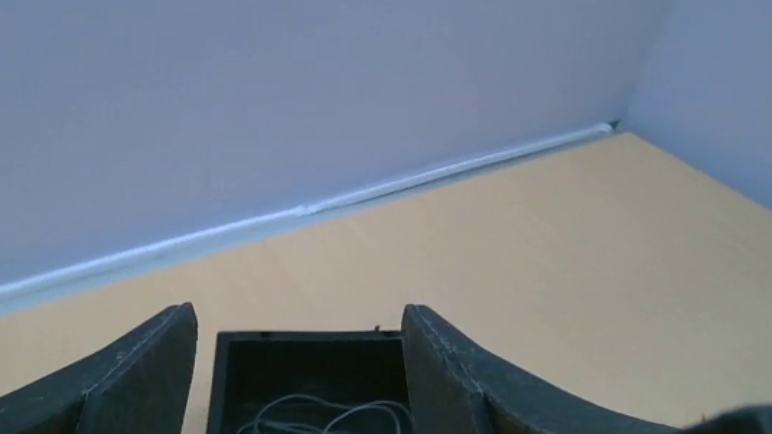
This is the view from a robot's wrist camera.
Determine how far the end effector tips are from the black bin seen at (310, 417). I need it in mm. Leave out the unit. 302
